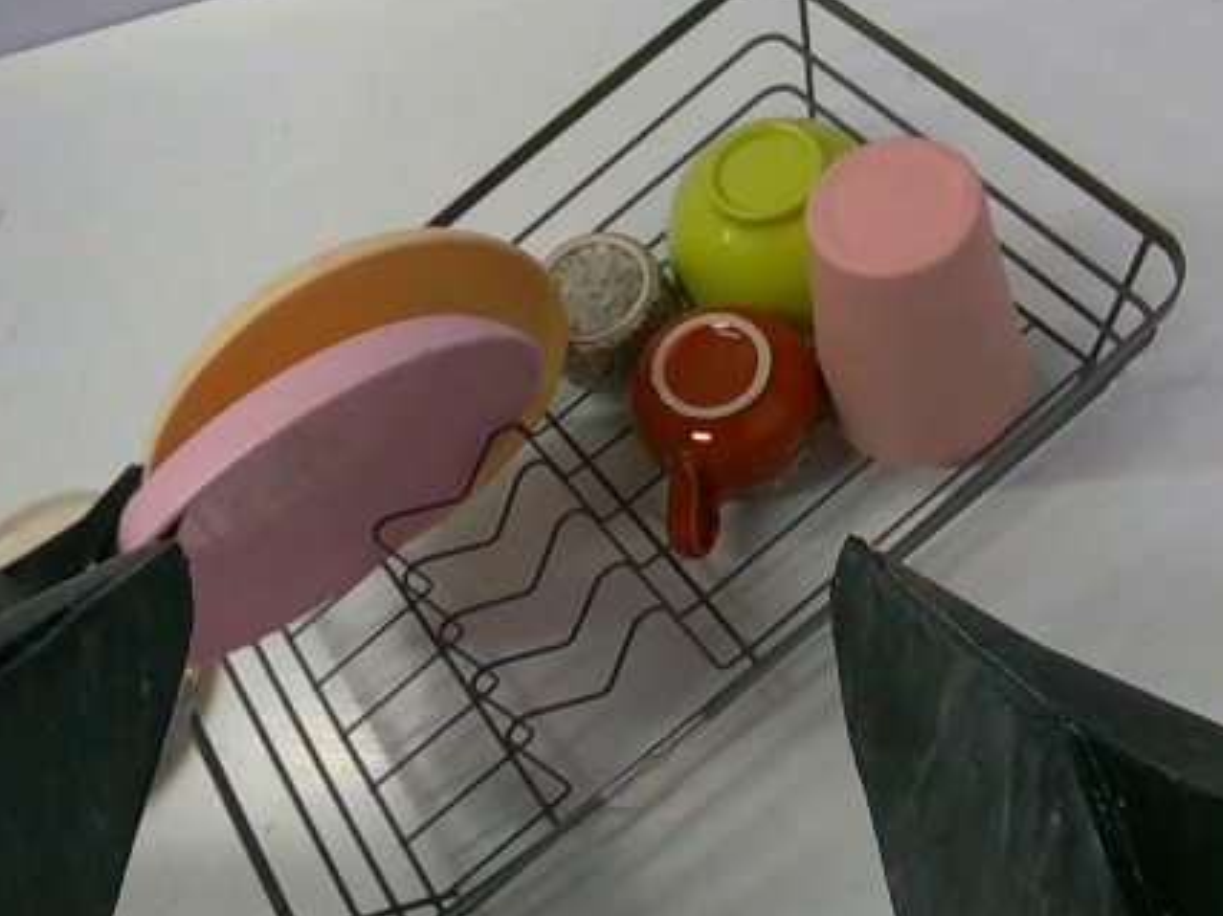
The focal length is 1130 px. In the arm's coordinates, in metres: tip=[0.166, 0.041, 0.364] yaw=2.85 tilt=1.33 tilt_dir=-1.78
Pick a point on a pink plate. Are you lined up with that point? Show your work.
Pink plate: pixel (380, 426)
Going straight down, the gripper lands at: (848, 836)
Error right in the image ~ -0.118 m
Error up in the image ~ 0.117 m
Image right, in the arm's axes = (cos(yaw), sin(yaw)) = (cos(2.85), sin(2.85)) = (-0.958, 0.287)
Image up, in the arm's axes = (-sin(yaw), cos(yaw)) = (-0.287, -0.958)
Move = error right * image right + error up * image up = -0.118 * (-0.958, 0.287) + 0.117 * (-0.287, -0.958) = (0.079, -0.146) m
New position = tip + move = (0.166, 0.041) + (0.079, -0.146) = (0.245, -0.105) m
Distance to move = sqrt(0.079**2 + (-0.146)**2) = 0.166 m
Lined up (within 0.02 m)? 0.166 >= 0.02, so no
